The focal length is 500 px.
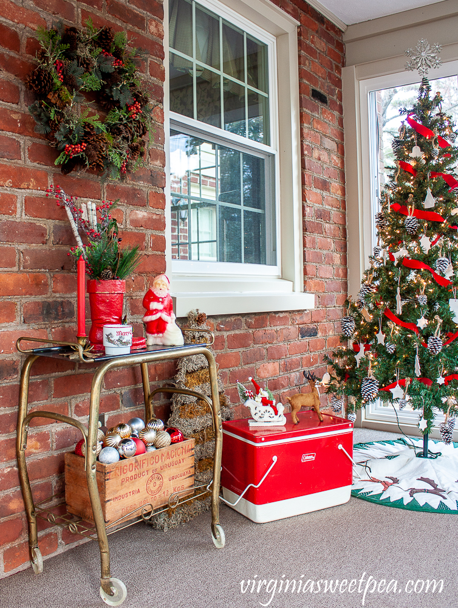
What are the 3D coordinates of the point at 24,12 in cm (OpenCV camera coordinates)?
(-65, -92, 158)

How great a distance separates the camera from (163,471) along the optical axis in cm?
168

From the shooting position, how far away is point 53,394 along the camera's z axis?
1.69 meters

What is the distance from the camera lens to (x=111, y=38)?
1733 mm

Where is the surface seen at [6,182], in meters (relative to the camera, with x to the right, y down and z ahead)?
(-0.69, -0.38, 1.55)

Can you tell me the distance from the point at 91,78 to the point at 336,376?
1.85 m

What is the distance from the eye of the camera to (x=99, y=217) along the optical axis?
5.95 feet

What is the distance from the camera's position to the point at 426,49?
265 centimetres

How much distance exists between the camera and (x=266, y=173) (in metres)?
2.93

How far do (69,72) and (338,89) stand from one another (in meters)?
2.26

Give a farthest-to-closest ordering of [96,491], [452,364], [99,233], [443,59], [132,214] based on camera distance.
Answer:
1. [443,59]
2. [452,364]
3. [132,214]
4. [99,233]
5. [96,491]

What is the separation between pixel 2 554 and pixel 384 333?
188 cm

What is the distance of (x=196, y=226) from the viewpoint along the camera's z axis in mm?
2439

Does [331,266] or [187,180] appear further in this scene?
[331,266]

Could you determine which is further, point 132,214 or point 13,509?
point 132,214

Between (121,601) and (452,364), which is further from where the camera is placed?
(452,364)

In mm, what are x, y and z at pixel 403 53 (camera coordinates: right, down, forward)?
(1103, -1578, 3150)

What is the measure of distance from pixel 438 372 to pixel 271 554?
48.0 inches

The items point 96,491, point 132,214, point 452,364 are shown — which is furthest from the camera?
point 452,364

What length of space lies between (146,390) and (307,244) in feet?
4.89

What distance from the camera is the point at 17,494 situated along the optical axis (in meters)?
1.57

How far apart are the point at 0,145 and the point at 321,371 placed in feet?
7.30

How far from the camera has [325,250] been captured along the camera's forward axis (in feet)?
10.4
